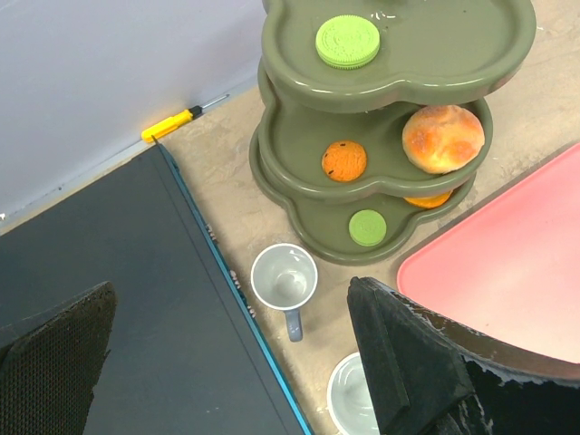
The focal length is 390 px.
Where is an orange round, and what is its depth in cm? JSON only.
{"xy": [344, 158], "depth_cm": 36.4}
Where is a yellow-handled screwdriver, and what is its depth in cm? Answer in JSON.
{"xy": [169, 124], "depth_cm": 58.7}
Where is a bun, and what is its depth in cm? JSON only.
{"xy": [443, 135], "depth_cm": 32.8}
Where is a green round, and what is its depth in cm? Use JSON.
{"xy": [347, 33], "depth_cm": 27.1}
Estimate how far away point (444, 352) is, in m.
0.079
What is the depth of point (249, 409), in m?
0.408
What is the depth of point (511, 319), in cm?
42.6
